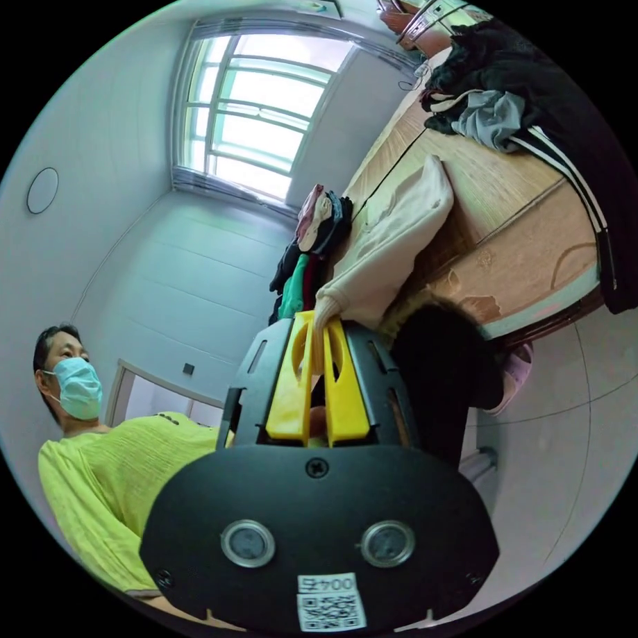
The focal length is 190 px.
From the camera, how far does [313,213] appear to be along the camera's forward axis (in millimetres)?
992

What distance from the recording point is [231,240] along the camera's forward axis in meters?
2.349

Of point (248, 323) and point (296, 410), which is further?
point (248, 323)

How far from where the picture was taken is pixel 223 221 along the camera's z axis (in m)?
2.376

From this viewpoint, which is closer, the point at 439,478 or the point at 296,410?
the point at 439,478

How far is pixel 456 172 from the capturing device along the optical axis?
12.36 inches

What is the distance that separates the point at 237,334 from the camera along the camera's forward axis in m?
2.027

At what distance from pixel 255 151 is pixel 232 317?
2175 millimetres

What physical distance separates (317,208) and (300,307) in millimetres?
571

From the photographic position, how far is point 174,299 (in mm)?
1848

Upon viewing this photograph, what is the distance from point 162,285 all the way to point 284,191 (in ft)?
6.611

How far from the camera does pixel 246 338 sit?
2.054 meters

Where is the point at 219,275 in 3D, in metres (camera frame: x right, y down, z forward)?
(-1.206, -0.523, 2.147)

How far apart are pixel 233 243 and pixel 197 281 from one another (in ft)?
2.353

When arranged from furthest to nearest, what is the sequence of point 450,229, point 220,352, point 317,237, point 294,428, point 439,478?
1. point 220,352
2. point 317,237
3. point 450,229
4. point 294,428
5. point 439,478

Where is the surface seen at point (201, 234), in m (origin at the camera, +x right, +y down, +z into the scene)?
(-1.587, -1.144, 2.204)

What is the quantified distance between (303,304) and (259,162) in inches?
90.87

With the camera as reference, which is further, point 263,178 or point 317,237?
point 263,178

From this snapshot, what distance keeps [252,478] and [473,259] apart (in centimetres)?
37.7

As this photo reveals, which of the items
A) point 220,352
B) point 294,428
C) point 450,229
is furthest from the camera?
point 220,352

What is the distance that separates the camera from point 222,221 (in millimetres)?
2374

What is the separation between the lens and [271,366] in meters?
0.081

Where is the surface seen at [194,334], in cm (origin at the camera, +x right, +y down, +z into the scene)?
(-133.7, 16.7, 183.6)
